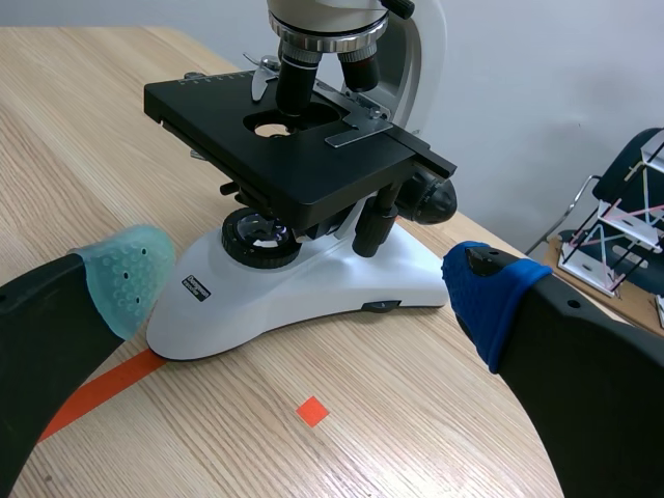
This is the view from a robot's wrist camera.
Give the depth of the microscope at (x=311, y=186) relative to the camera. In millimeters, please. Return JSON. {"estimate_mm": 213}
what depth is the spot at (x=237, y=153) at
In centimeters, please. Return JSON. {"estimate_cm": 21.6}
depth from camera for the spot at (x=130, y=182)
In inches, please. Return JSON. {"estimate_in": 17.9}
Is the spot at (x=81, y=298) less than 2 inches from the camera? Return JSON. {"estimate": false}
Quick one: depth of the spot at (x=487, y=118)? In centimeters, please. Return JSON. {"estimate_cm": 129.9}
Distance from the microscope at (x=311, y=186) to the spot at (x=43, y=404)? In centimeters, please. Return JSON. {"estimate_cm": 15.2}
